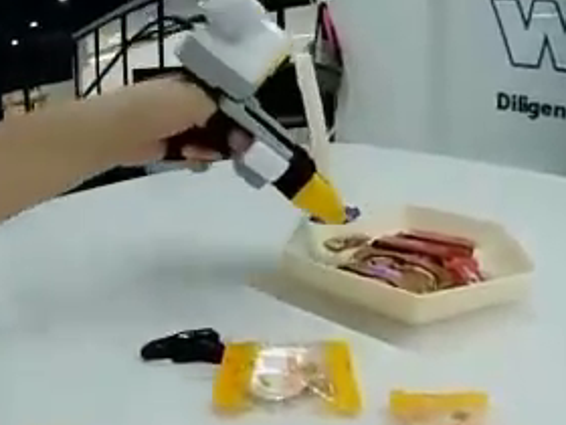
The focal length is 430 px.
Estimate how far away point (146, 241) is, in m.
0.45
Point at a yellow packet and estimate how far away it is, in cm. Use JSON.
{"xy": [259, 373], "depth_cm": 20.9}
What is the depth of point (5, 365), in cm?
23.6
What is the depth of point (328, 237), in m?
0.41
